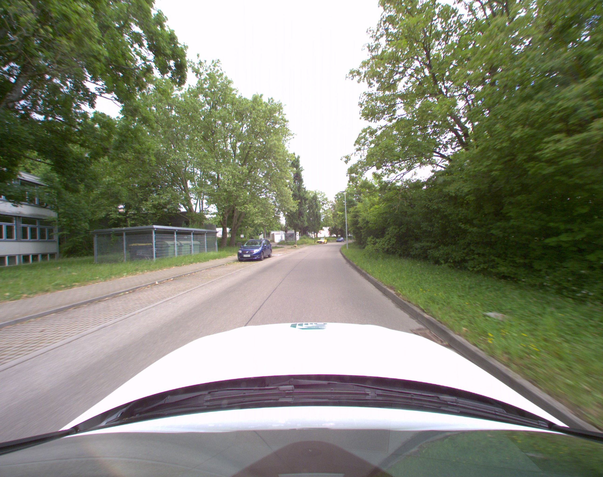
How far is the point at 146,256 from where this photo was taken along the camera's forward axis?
49.5 ft

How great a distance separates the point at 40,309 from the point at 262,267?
7.87m

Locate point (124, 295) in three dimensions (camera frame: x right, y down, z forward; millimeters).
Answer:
(-5368, 1703, 6668)

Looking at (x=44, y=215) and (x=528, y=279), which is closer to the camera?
(x=528, y=279)

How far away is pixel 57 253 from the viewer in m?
27.6

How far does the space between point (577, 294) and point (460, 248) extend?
13.2 ft

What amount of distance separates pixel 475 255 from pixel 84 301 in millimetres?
11548

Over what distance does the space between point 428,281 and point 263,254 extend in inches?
480

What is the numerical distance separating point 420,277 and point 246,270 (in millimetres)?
7993

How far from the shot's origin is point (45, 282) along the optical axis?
24.8 ft

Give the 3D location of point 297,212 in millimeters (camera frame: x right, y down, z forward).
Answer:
(-1154, -3652, 33604)

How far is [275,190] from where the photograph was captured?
25032 mm

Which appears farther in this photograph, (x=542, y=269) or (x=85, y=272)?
(x=85, y=272)

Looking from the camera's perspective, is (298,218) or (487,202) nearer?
(487,202)

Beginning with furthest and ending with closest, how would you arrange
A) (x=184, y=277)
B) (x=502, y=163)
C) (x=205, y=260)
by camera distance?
(x=205, y=260)
(x=184, y=277)
(x=502, y=163)

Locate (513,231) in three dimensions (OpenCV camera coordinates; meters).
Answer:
(5.07, -0.13, 5.50)

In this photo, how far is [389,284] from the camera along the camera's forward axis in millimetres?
6526

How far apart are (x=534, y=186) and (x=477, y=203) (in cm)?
196

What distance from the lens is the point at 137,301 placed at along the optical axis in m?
5.84

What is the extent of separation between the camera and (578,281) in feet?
13.9

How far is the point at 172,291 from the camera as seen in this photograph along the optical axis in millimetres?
6796

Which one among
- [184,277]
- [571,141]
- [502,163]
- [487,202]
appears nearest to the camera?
[571,141]

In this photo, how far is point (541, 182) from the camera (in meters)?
4.28
